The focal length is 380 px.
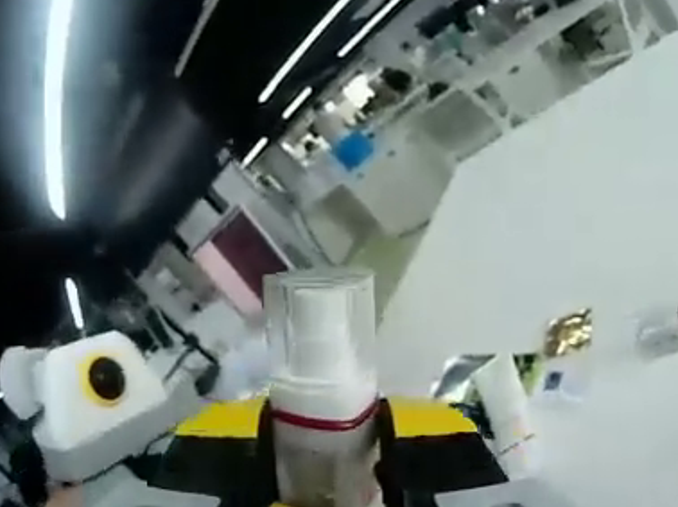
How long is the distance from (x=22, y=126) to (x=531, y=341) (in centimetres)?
295.5

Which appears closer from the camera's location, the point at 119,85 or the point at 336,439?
the point at 336,439

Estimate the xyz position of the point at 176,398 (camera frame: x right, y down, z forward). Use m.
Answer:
(-0.088, 0.081, 0.185)

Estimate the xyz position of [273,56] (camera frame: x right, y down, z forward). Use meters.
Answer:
(-0.837, -2.542, 4.387)

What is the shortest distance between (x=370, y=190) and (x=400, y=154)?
46.9cm

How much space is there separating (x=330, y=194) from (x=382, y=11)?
307.4cm

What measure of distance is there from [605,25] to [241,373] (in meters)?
3.632

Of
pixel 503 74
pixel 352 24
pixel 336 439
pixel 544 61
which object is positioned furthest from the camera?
pixel 352 24

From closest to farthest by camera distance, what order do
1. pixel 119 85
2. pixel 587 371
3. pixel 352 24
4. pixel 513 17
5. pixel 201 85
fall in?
pixel 587 371
pixel 119 85
pixel 513 17
pixel 201 85
pixel 352 24

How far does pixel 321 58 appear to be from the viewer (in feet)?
16.461

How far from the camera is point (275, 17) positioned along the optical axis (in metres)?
3.685

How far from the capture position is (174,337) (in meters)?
1.405

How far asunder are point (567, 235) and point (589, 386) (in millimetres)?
287

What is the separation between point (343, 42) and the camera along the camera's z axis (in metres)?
4.903

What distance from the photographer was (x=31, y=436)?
13.0 cm

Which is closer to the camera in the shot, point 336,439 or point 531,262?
point 336,439

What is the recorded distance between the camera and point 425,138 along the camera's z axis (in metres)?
2.200

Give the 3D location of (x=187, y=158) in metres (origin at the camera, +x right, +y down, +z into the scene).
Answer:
(-0.244, -0.152, 0.565)

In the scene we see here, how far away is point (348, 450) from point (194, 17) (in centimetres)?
344.5

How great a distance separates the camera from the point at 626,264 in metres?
0.382

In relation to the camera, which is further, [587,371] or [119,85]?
[119,85]

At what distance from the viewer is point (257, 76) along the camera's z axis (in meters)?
4.558

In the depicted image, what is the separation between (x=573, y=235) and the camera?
0.513 meters
